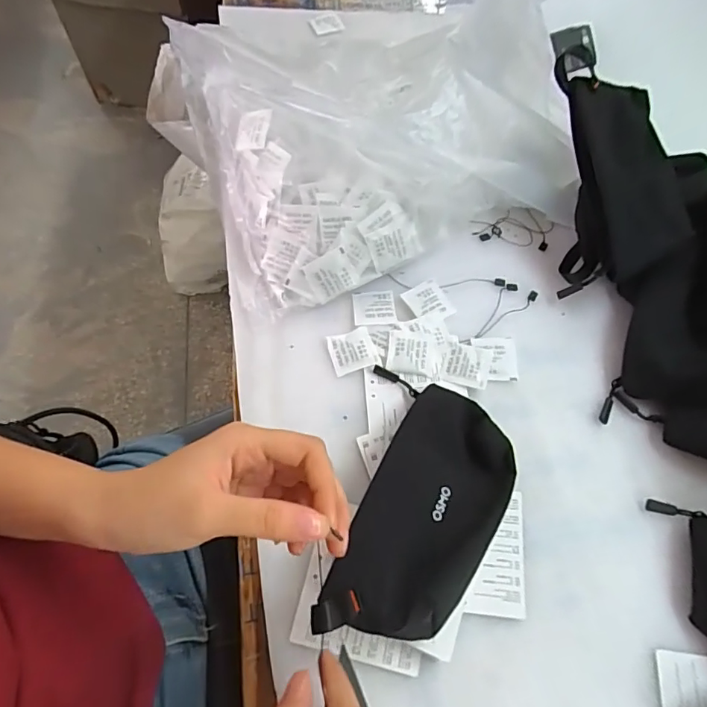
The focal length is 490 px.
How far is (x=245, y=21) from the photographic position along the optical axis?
28.03 inches

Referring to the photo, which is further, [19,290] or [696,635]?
[19,290]

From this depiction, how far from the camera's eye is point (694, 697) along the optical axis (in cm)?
34.1

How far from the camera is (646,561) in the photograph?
0.381 meters

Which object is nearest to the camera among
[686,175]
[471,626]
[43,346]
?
[471,626]

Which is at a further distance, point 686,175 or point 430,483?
point 686,175

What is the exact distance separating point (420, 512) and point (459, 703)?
0.414 ft

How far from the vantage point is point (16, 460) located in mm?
276

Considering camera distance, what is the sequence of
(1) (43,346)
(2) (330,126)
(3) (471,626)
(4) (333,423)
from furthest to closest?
(1) (43,346) > (2) (330,126) > (4) (333,423) > (3) (471,626)

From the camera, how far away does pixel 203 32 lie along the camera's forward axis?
0.568 meters

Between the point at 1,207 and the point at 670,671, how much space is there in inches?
77.77

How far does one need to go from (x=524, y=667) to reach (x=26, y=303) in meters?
1.470

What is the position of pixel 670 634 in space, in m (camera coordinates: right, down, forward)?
(0.231, 0.205, 0.359)

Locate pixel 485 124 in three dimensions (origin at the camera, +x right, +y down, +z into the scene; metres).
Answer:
(0.120, -0.210, 0.449)

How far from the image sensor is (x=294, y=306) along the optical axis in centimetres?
46.2

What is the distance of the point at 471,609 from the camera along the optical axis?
355mm

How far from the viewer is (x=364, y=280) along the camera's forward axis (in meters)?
0.469

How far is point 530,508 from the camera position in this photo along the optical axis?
0.392 metres

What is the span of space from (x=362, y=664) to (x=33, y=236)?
1562mm

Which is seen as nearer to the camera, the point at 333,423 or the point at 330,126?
the point at 333,423

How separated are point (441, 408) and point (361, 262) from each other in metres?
0.157

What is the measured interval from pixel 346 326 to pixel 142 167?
4.951 ft

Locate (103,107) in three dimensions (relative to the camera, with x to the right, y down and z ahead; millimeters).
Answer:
(-931, -915, 1829)
